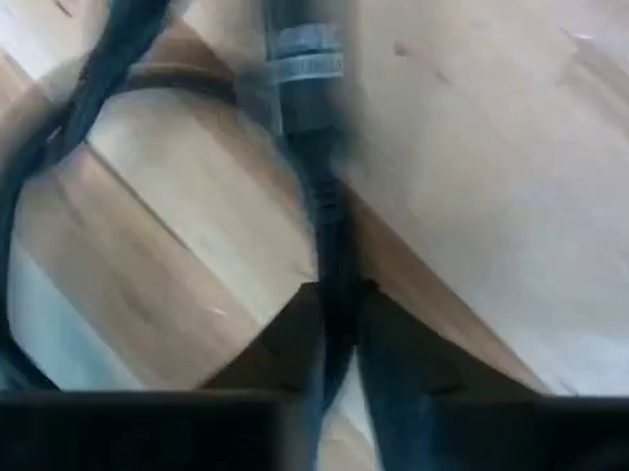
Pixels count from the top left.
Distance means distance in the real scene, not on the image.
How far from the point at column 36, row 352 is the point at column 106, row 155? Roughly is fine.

around 71 millimeters

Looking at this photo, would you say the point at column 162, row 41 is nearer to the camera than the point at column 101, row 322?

yes

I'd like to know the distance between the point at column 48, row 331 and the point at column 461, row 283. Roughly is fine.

around 124 millimeters

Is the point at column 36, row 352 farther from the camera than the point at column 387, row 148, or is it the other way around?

the point at column 36, row 352

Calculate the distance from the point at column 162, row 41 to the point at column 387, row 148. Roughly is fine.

around 61 millimeters

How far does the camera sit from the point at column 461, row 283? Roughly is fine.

around 97 millimeters

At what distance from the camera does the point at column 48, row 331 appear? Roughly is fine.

around 133 millimeters

